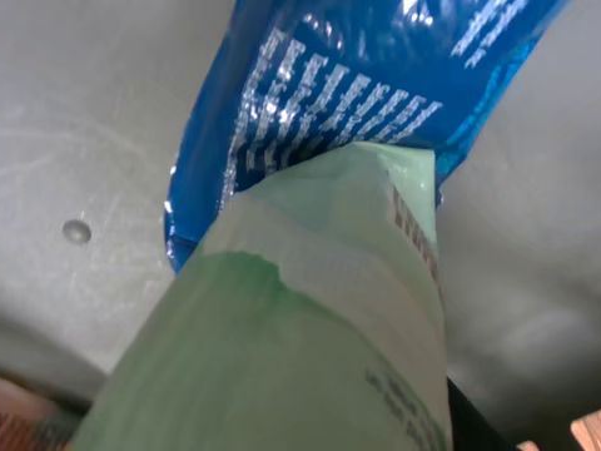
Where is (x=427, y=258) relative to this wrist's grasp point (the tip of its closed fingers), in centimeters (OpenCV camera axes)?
(2.1, -2.8, -2.4)

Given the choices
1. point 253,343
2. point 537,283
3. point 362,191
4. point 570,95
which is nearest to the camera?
point 253,343

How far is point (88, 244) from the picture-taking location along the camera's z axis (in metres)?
0.105

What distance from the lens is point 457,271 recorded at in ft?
0.355

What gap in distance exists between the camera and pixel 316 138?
0.080 metres

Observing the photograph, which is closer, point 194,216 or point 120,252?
point 194,216

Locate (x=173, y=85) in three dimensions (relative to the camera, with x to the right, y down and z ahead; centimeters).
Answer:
(-2.8, -3.0, 8.9)

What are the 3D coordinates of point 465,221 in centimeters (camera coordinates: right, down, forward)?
(4.2, -0.1, 10.2)

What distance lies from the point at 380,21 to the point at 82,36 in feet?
0.201

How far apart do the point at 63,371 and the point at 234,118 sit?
9.9 cm

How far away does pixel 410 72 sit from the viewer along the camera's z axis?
74 millimetres

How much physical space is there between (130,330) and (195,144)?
0.213 feet

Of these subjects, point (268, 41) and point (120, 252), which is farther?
point (120, 252)

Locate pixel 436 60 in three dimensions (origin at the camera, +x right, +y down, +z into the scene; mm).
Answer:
(25, -30, 74)

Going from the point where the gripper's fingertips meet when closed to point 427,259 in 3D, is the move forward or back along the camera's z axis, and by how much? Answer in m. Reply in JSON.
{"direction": "back", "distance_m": 0.024}

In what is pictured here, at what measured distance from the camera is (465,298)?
112mm

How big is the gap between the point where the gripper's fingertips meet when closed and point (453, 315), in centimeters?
4.7

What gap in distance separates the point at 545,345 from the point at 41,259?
0.469ft

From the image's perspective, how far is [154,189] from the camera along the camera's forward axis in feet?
0.325

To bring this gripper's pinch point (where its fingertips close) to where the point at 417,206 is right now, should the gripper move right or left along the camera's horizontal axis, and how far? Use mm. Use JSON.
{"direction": "right", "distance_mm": 22}

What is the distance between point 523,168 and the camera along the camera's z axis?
0.097 m

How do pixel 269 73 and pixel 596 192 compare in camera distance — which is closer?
pixel 269 73

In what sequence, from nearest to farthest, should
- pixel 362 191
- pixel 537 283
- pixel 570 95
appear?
pixel 362 191, pixel 570 95, pixel 537 283

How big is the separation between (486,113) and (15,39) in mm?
99

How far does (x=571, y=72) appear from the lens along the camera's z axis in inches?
3.45

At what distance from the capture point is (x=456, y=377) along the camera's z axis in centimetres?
12.4

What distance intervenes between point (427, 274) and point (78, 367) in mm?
109
